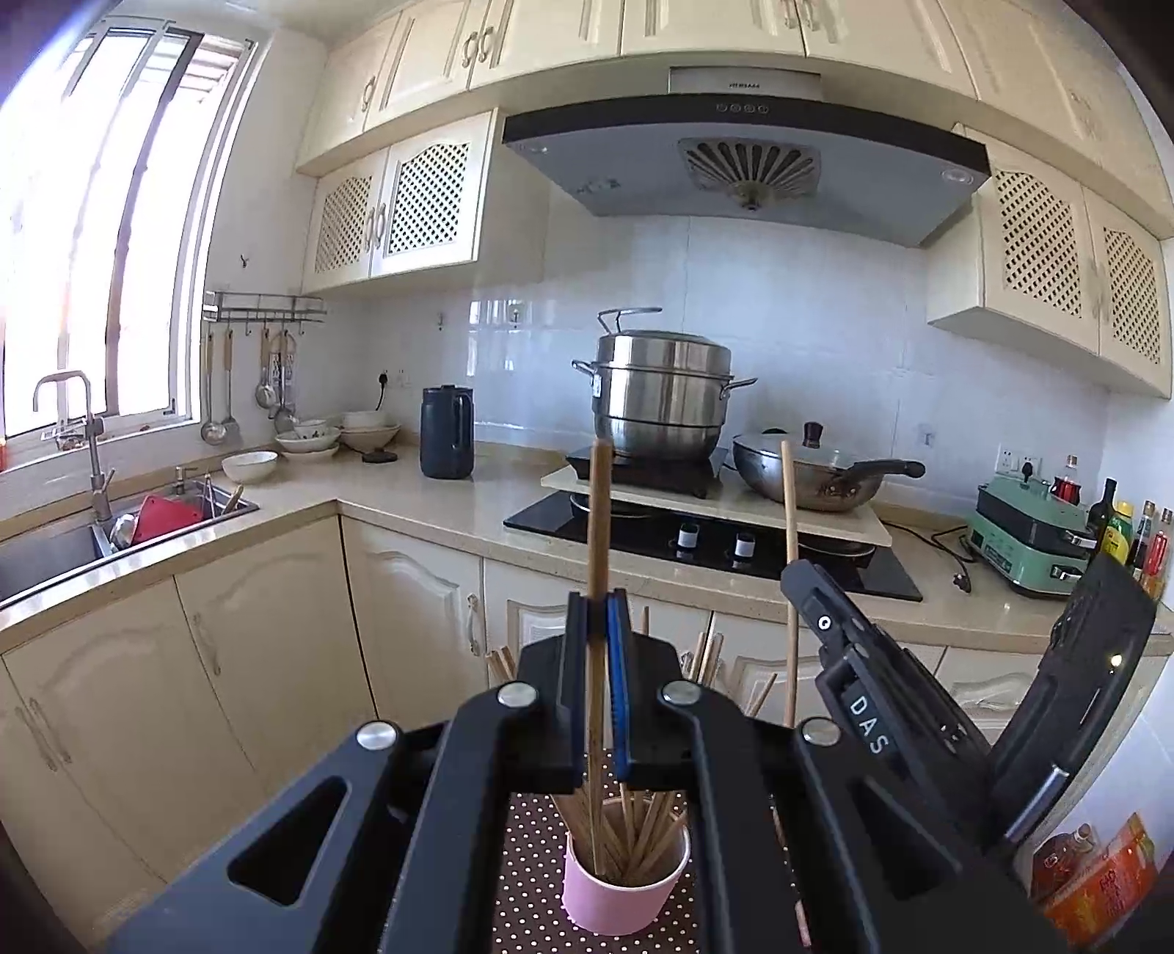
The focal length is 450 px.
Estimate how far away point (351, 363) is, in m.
1.457
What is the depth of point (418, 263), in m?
1.006
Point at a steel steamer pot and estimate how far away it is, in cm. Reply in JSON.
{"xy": [662, 389], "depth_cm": 81.1}
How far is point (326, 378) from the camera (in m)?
1.377
